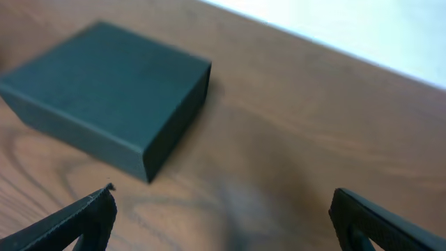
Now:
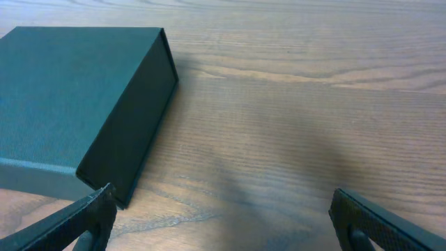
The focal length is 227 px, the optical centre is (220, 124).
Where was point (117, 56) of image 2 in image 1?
[176, 76]
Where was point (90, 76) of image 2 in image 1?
[155, 85]
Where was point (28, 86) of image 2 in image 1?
[110, 78]
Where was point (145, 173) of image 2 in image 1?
[167, 163]
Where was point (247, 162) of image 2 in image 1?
[240, 177]
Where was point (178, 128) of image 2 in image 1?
[197, 137]
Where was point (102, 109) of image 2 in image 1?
[162, 114]
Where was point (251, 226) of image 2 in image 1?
[233, 221]
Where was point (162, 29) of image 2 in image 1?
[210, 65]
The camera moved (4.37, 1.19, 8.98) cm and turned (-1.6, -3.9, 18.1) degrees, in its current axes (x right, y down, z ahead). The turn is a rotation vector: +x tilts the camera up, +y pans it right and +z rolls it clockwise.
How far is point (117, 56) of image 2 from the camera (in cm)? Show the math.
Same point in image 1: (176, 76)
Lens distortion: small
Without the rotation = (176, 76) rotated by (1.6, 3.9, -18.1) degrees = (178, 84)
Disparity in x = 178 - 117 = 61 px
Pixels from centre = 178 - 220 = -42 px
Depth = (focal length · move right - pixels from centre · move ahead) / disparity = (227 · 4.37 - (-42) · 8.98) / 61 = (991.99 - (-377.16)) / 61 = 1369.15 / 61 = 22.4 cm
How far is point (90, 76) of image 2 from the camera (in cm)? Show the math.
Same point in image 1: (155, 85)
Lens distortion: small
Without the rotation = (155, 85) rotated by (1.6, 3.9, -18.1) degrees = (161, 99)
Disparity in x = 161 - 90 = 71 px
Pixels from centre = 161 - 220 = -59 px
Depth = (focal length · move right - pixels from centre · move ahead) / disparity = (227 · 4.37 - (-59) · 8.98) / 71 = (991.99 - (-529.82)) / 71 = 1521.81 / 71 = 21.4 cm
